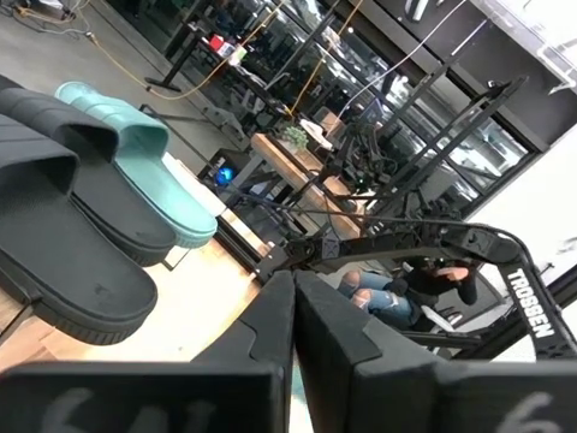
What depth would a depth sensor at the camera report for the shelved slides located at (17, 191)?
[a] 0.3 m
[b] 0.6 m
[c] 0.4 m
Answer:
a
For this image, is the camera closer to the surface at (278, 64) or not, when compared with the surface at (322, 292)?
[a] No
[b] Yes
Answer:
a
Is the distance from the camera to the surface at (512, 327) greater than the distance to the surface at (522, 207)?
[a] Yes
[b] No
Answer:
b
How much distance lies between the shelved slides located at (17, 191) and the surface at (322, 292), point to point?
[a] 0.3 m
[b] 0.1 m
Answer:
a
Roughly how far is the surface at (278, 64) from the surface at (512, 327) in the actual scene?
[a] 4.3 m
[b] 7.4 m
[c] 21.9 m
[d] 12.7 m
Answer:
a
Give the depth of the surface at (469, 153) relative to the camera.
[a] 2.9 m
[b] 4.8 m
Answer:
b
